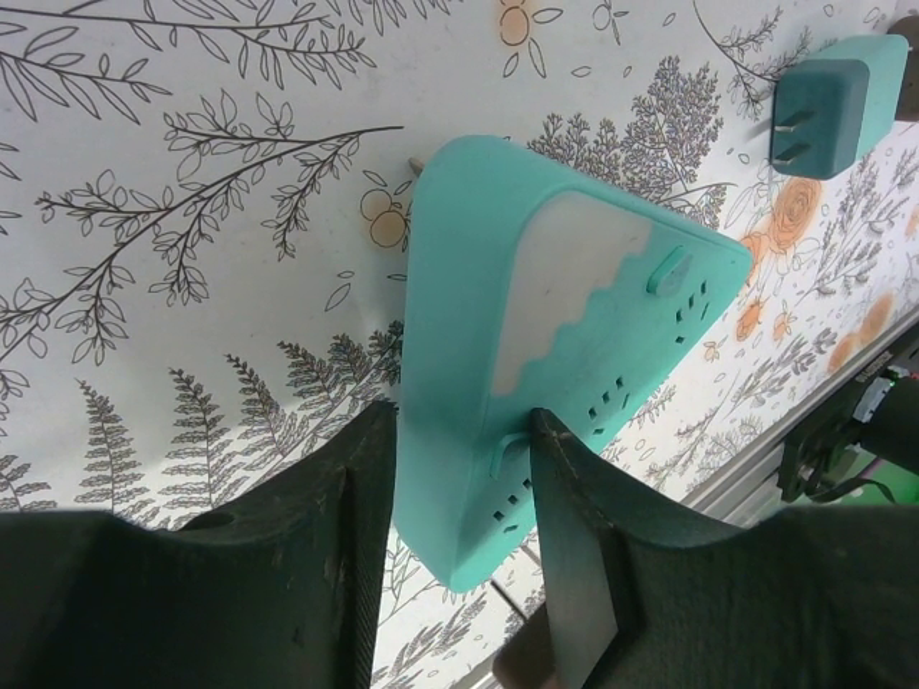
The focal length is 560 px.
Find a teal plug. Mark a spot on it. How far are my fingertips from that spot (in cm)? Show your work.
Where the fingertips would meet: at (458, 416), depth ≈ 14.9 cm
Teal plug: at (834, 111), depth ≈ 20.5 cm
Ahead = object depth - fingertip depth = 20.5 - 14.9 = 5.6 cm
Right of the fingertips ≈ 13.9 cm
Down from the fingertips ≈ -10.5 cm
Straight-line distance = sqrt(ahead^2 + right^2 + down^2) = sqrt(5.6^2 + 13.9^2 + (-10.5)^2) = 18.3 cm
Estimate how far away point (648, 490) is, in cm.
8.8
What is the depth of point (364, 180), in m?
0.14
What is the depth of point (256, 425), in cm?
14.8
